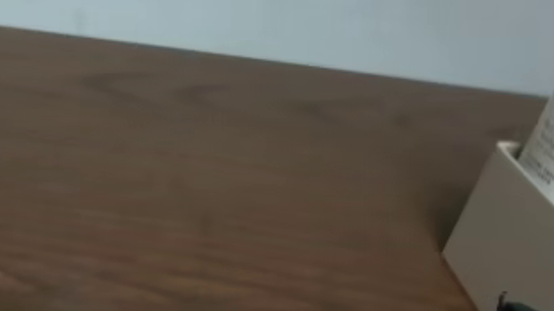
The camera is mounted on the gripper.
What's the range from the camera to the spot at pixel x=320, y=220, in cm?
41.4 cm or so.
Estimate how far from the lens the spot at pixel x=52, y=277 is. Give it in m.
Looks like 0.310 m.
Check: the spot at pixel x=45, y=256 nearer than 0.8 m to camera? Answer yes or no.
yes
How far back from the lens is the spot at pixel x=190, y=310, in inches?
The spot at pixel x=190, y=310 sits about 12.5 in away.
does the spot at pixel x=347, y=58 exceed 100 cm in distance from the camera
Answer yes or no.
no
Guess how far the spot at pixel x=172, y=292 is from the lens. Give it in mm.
324 mm.
